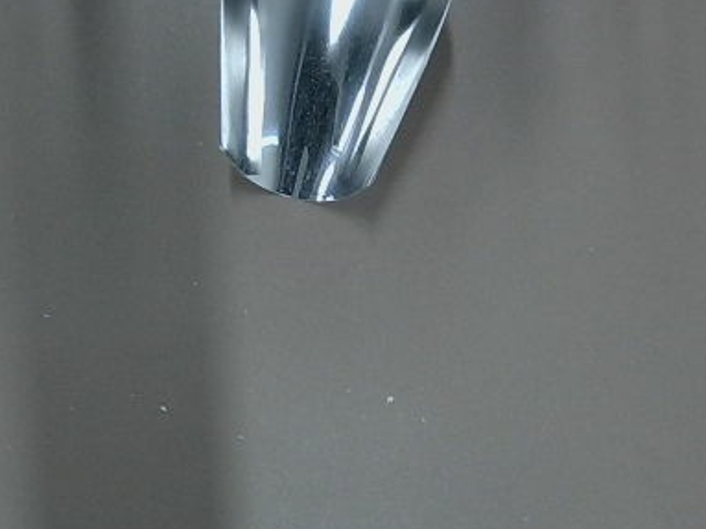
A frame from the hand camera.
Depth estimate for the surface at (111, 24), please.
37.6 centimeters
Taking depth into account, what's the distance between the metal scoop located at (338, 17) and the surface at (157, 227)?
12.1 centimeters
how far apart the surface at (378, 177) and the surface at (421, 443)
11.8 centimeters
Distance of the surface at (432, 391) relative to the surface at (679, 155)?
15.0 centimeters
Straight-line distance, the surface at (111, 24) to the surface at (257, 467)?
20.8 centimeters
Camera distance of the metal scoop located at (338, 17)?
35.0 centimeters
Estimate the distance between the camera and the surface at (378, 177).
37.8 centimeters
